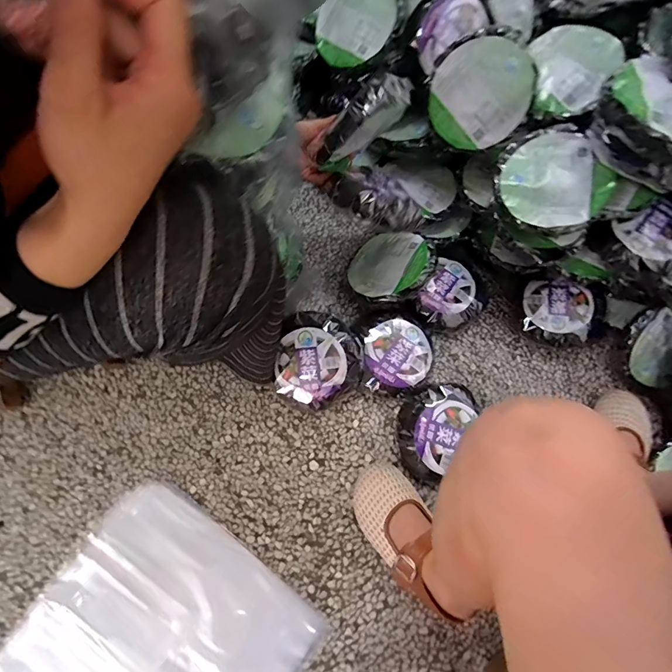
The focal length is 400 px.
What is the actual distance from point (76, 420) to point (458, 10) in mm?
897

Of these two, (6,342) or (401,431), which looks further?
(401,431)

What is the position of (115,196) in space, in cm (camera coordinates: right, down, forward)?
(-12.9, -8.1, 23.2)

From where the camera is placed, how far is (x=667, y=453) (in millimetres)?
675

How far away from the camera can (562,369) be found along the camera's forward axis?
0.758 meters

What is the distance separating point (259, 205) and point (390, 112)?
0.794 feet

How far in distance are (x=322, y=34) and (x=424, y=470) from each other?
2.576ft

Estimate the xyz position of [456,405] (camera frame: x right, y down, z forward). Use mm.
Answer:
(202, 116, 668)

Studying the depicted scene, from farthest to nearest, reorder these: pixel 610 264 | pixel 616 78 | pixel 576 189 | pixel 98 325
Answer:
pixel 610 264 → pixel 576 189 → pixel 616 78 → pixel 98 325

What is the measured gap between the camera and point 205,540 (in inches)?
24.55

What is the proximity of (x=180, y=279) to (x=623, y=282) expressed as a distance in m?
0.717

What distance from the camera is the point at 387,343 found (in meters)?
0.697

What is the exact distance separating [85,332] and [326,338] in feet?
1.205

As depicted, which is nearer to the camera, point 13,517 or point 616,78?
point 616,78

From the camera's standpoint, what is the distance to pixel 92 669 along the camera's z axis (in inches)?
21.88

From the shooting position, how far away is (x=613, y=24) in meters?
0.591

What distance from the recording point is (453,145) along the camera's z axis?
2.168ft

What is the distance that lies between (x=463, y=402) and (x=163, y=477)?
0.511 metres

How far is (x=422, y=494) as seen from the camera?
669 millimetres

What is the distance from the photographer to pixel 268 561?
61.9 cm

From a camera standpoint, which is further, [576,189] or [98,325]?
[576,189]

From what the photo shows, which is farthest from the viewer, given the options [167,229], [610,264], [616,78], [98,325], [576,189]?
[610,264]

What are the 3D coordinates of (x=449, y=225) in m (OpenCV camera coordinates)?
(0.220, -0.214, 0.774)
